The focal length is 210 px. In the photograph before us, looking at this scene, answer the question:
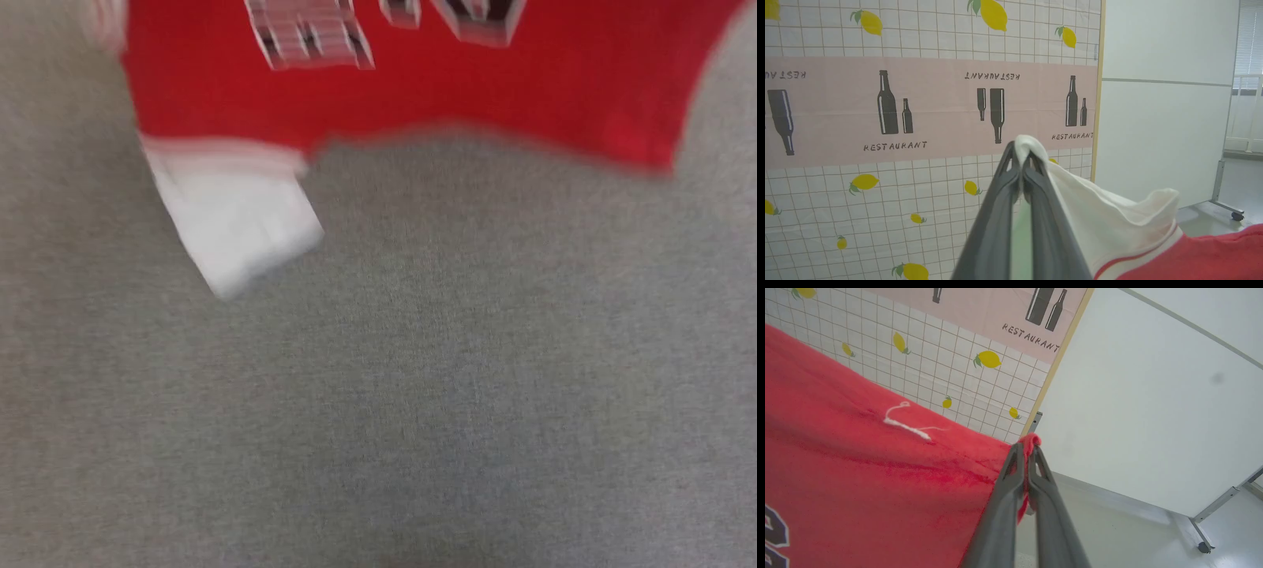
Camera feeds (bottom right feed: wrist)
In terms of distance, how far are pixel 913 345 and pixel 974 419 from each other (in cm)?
31.2

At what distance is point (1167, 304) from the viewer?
670mm

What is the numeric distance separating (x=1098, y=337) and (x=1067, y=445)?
49.5 cm

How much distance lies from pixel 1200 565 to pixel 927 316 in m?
1.608

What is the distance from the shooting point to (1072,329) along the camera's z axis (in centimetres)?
60.1

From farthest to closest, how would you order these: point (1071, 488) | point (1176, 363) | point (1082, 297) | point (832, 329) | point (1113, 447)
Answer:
point (1071, 488)
point (1113, 447)
point (1176, 363)
point (832, 329)
point (1082, 297)

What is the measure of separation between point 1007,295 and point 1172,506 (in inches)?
53.80

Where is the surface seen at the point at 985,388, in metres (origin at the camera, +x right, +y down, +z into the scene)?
(-0.096, -0.133, 0.705)

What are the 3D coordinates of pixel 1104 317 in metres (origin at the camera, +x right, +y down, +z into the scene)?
(0.321, -0.390, 0.716)

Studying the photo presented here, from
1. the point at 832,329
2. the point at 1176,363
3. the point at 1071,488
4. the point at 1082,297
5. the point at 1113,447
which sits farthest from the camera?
the point at 1071,488

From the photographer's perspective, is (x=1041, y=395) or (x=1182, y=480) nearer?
(x=1041, y=395)

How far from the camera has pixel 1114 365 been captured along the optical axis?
0.791m

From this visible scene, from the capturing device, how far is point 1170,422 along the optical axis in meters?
0.882

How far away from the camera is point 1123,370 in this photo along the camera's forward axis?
0.795m

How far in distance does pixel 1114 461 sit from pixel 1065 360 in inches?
22.43

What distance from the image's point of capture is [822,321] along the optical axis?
63.7 centimetres

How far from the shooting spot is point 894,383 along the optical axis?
72.7cm

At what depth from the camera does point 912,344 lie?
0.653 metres

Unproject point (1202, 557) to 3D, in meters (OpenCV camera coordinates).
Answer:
(0.994, 0.682, 0.998)

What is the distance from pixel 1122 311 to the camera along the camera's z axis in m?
0.699

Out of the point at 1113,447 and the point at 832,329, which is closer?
the point at 832,329

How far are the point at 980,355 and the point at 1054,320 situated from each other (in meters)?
0.246

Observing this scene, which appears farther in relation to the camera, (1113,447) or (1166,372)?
(1113,447)
